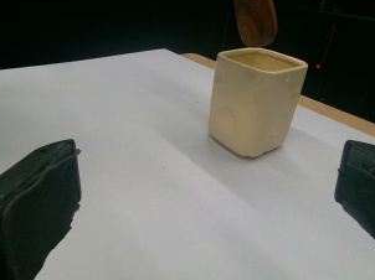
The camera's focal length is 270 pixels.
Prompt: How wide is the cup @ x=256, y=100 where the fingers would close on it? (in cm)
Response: 10 cm or so.

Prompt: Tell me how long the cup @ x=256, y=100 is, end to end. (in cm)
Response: Probably 14 cm.

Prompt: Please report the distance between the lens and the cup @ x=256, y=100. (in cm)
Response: Its depth is about 28 cm.

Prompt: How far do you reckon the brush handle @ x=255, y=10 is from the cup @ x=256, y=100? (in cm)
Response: It's about 9 cm.

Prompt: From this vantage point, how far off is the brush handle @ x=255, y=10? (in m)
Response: I'd estimate 0.22 m.

